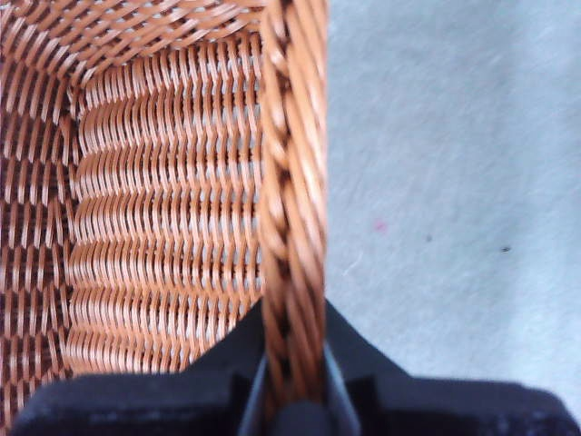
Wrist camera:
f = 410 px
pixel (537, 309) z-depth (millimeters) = 287
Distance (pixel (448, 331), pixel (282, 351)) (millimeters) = 244
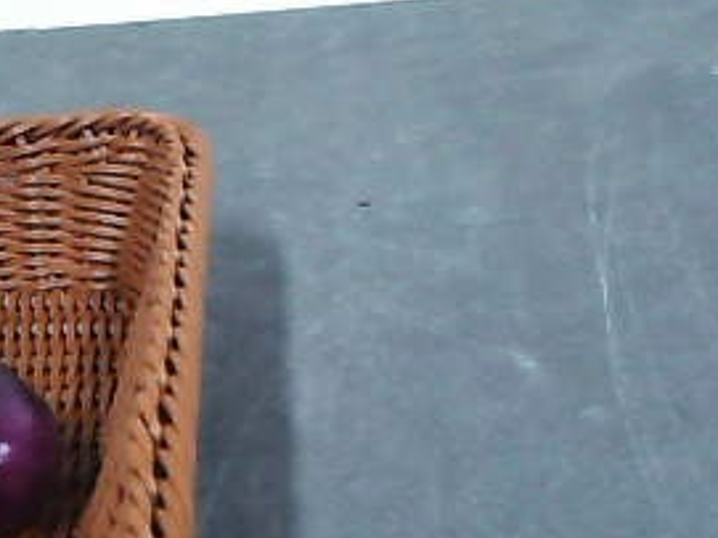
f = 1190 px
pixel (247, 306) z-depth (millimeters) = 427
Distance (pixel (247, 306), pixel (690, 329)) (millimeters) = 151
